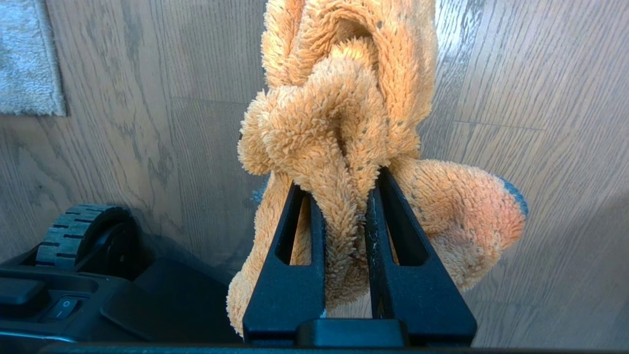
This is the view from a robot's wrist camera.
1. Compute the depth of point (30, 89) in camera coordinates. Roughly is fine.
I'd estimate 421 millimetres.
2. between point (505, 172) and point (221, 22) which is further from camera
It's point (505, 172).
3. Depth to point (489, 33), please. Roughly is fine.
384 millimetres, roughly.
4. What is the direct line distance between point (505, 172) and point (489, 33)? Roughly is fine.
The distance is about 197 millimetres.
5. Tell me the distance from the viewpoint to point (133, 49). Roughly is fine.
402 millimetres or so.
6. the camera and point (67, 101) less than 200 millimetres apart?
No
